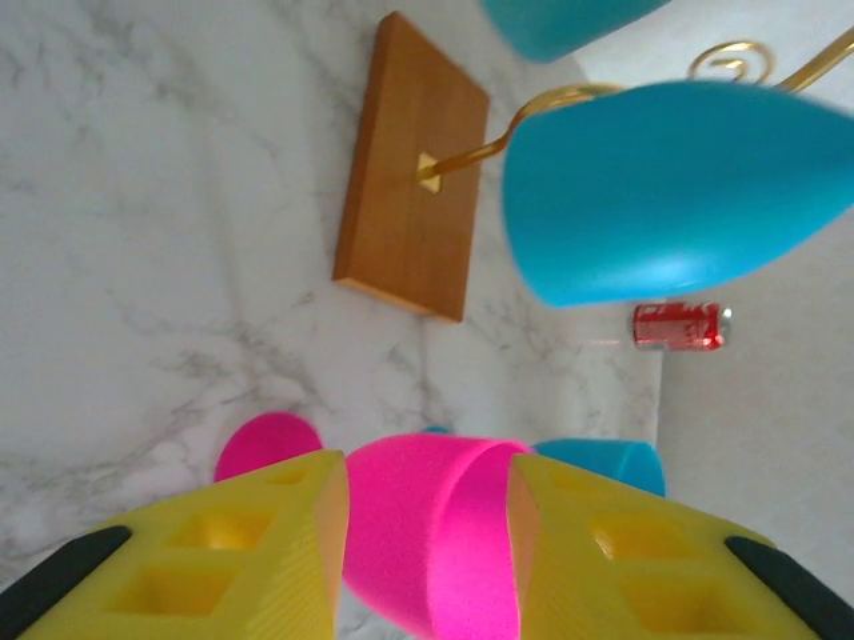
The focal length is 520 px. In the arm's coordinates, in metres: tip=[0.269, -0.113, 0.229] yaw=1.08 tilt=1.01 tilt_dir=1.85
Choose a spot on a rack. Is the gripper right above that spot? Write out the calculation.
Rack: at (407, 174)
Where the gripper would land: (76, 413)
Error right in the image: about 0.192 m
Error up in the image: about 0.169 m
Image right, in the arm's axes = (cos(yaw), sin(yaw)) = (cos(1.08), sin(1.08)) = (0.471, 0.882)
Image up, in the arm's axes = (-sin(yaw), cos(yaw)) = (-0.882, 0.471)
Move = error right * image right + error up * image up = 0.192 * (0.471, 0.882) + 0.169 * (-0.882, 0.471) = (-0.059, 0.249) m
Target = tip + move = (0.269, -0.113) + (-0.059, 0.249) = (0.210, 0.136) m
Length of the move = sqrt((-0.059)^2 + 0.249^2) = 0.256 m
Lined up (within 0.02 m)? 0.256 >= 0.02, so no
